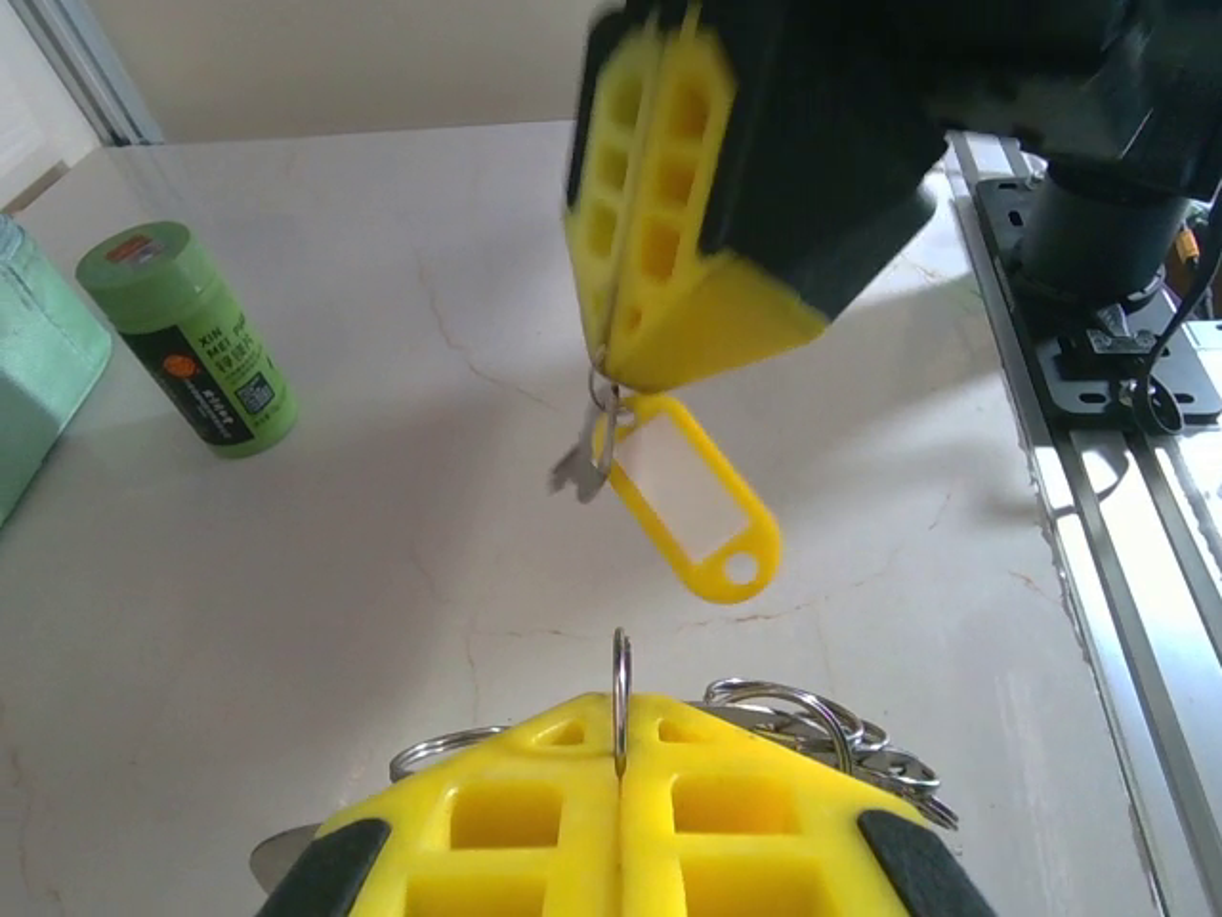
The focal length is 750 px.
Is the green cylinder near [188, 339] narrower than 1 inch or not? No.
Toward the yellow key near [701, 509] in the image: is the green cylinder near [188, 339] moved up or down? down
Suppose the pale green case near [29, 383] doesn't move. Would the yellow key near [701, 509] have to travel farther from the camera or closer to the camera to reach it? farther
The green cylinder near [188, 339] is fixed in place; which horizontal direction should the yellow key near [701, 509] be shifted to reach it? left
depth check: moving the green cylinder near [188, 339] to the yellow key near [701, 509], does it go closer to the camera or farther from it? closer
